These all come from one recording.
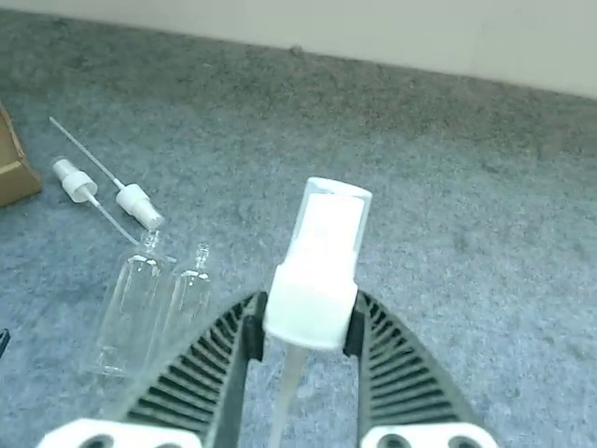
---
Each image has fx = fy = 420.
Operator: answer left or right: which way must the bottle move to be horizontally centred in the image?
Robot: right
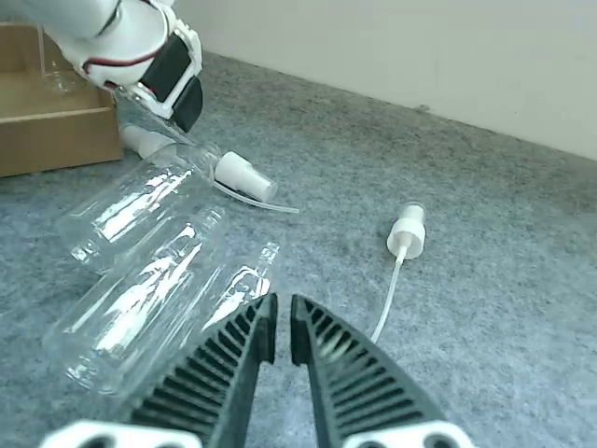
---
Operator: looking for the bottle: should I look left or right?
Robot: left
